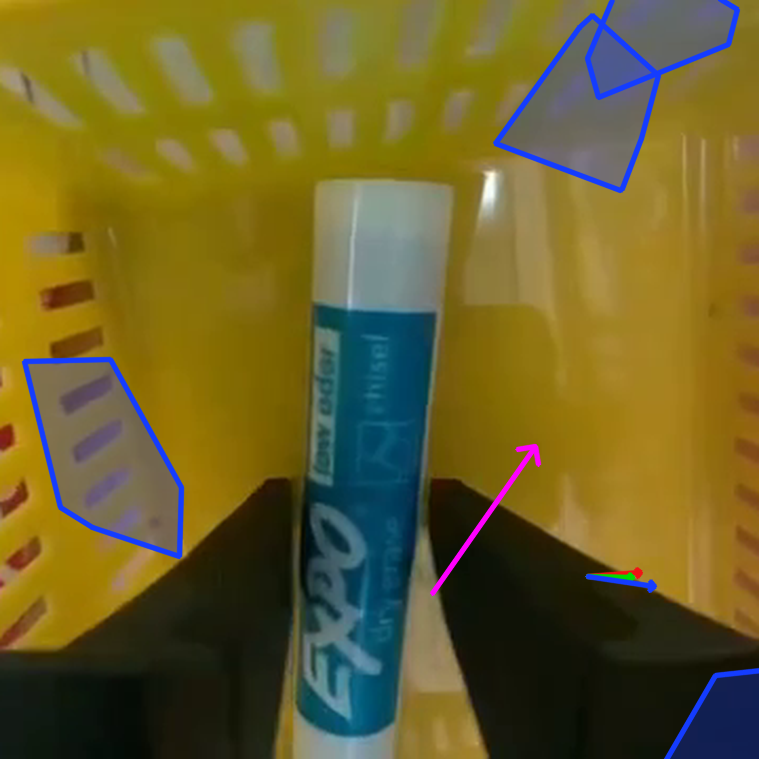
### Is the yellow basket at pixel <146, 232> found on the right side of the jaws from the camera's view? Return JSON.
{"value": false}

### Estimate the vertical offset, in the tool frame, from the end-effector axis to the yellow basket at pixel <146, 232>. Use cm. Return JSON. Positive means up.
{"up_cm": 4.1}

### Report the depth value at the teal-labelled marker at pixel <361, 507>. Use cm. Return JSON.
{"value_cm": 8.6}

